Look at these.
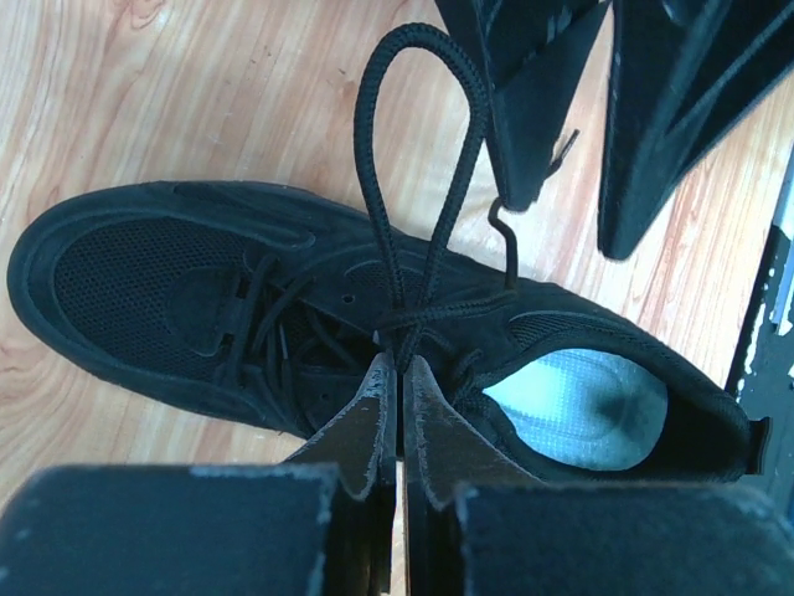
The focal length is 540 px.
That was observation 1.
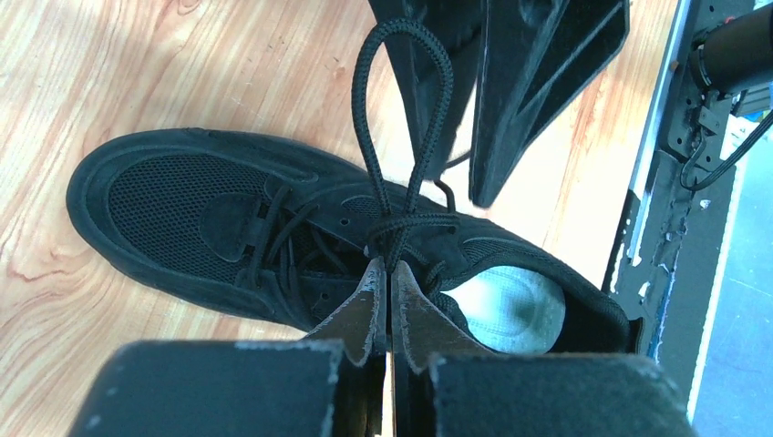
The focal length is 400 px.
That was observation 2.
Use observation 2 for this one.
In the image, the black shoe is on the left.
